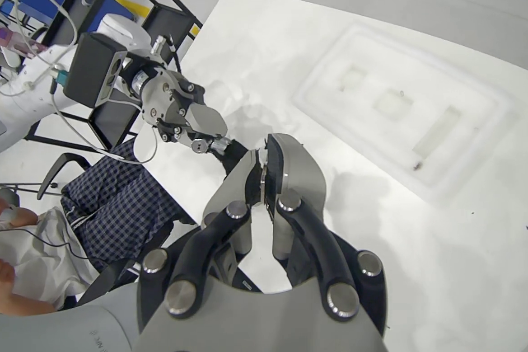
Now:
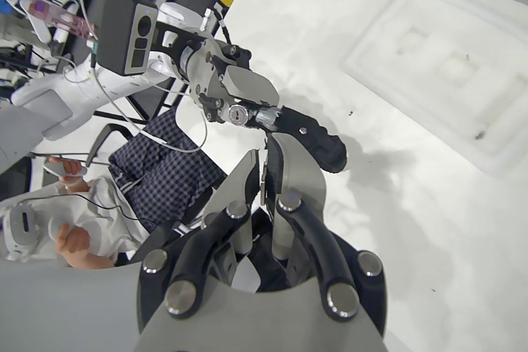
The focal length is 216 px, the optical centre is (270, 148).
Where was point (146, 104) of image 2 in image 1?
[109, 133]
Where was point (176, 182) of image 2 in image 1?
[132, 217]
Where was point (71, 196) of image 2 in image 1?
[16, 231]
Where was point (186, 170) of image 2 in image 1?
[143, 203]
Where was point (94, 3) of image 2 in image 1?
[60, 31]
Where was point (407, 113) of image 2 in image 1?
[350, 145]
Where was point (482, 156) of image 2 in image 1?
[421, 186]
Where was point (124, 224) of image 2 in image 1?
[73, 264]
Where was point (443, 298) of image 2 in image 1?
[397, 334]
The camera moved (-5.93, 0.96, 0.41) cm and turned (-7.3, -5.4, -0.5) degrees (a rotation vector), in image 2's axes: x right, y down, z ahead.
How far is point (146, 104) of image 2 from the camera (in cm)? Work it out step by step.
Same point in image 1: (109, 133)
Lens distortion: small
Without the rotation = (109, 133) rotated by (7.3, 5.4, 0.5) degrees = (137, 105)
Shift in x = 137 − 146 = -9 px, too small to triangulate
Depth by eye ≈ 114.7 cm
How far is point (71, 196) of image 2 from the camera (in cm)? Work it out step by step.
Same point in image 1: (16, 231)
Lens distortion: too large to triangulate
Depth by eye ≈ 73.6 cm
